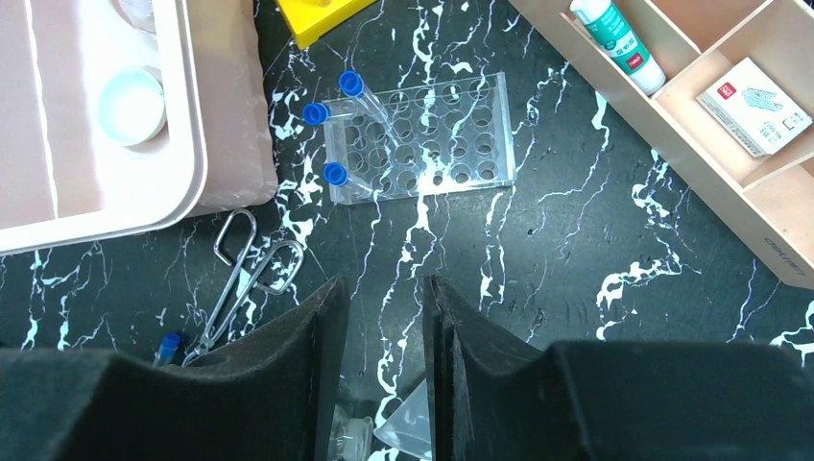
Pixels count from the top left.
What is the fingertip distance to the small white dish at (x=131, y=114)? I need it in centimeters. Write numbers in words. -> thirty-three centimetres
